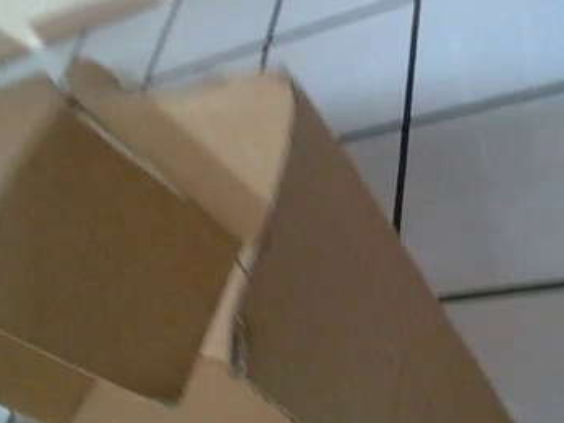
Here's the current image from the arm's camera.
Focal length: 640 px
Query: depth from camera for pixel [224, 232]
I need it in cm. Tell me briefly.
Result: In camera coordinates, pixel [224, 232] has a depth of 16.5 cm.
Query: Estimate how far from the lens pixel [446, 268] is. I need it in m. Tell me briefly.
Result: Pixel [446, 268] is at a depth of 0.248 m.
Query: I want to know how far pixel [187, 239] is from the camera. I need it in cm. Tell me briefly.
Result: From where the picture was taken, pixel [187, 239] is about 15.7 cm away.
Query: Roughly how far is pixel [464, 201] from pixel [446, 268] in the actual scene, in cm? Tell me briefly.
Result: The distance of pixel [464, 201] from pixel [446, 268] is about 3.3 cm.
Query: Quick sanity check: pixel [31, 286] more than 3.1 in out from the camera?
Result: Yep
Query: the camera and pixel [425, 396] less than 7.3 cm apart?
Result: Nope
